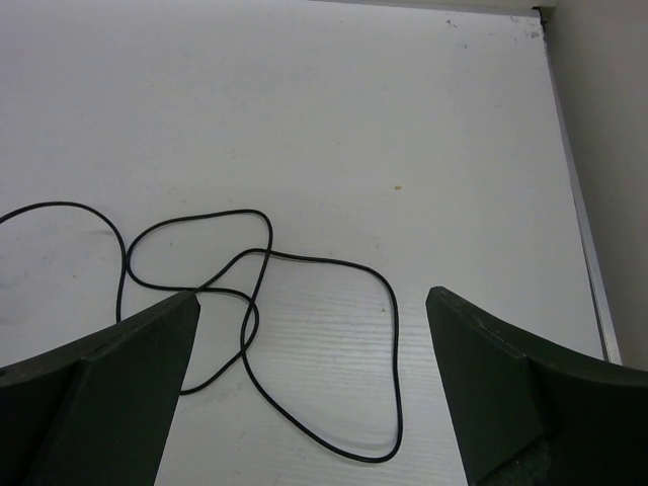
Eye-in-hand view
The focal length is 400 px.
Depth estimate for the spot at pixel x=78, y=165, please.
It's about 38.7 cm away.
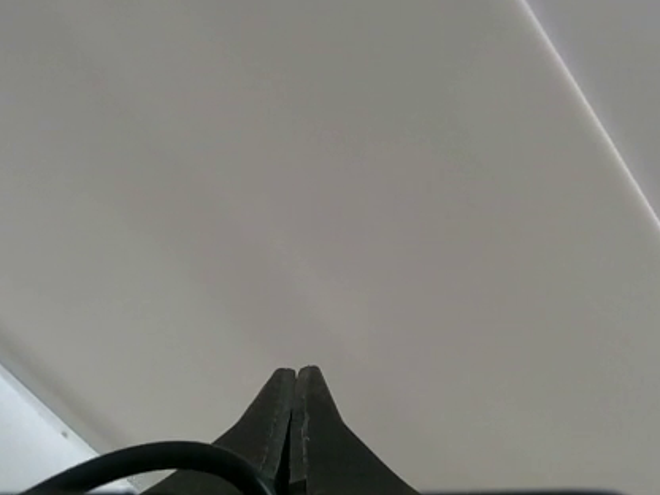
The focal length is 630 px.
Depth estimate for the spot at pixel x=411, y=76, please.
It's about 42.8 cm away.
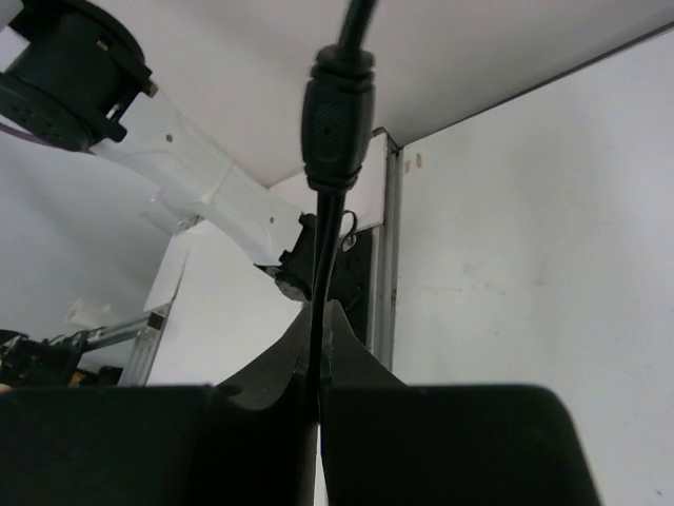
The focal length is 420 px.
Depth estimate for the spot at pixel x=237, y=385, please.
It's about 7.6 cm away.
